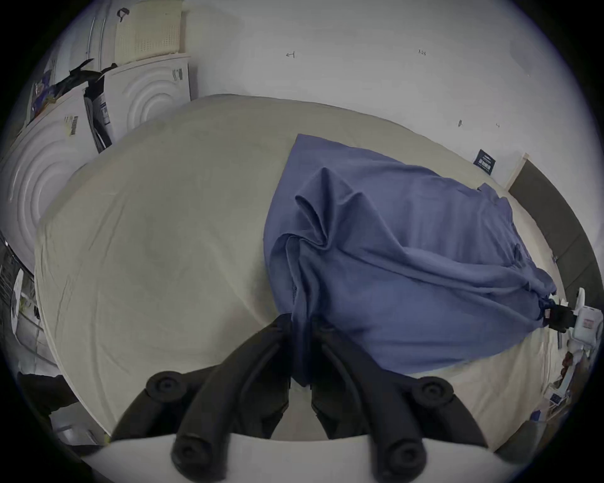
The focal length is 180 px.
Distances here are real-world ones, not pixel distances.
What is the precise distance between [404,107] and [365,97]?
0.215 m

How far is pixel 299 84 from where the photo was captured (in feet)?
2.282

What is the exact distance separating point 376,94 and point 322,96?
27.8 cm

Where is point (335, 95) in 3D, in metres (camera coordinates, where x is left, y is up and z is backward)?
(-0.168, 0.756, -0.704)

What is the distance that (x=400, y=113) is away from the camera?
67.8 cm

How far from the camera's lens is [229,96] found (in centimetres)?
67.8

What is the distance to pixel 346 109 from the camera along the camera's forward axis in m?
0.693

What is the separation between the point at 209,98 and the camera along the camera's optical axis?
63.7 cm

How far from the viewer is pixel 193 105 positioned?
0.537 metres

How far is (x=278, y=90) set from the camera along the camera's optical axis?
0.736 meters

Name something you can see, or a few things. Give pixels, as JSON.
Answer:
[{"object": "shirt", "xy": [392, 248]}]

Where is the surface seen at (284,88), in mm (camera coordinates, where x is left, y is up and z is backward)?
(96, 828, -723)

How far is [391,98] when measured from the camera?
636 millimetres
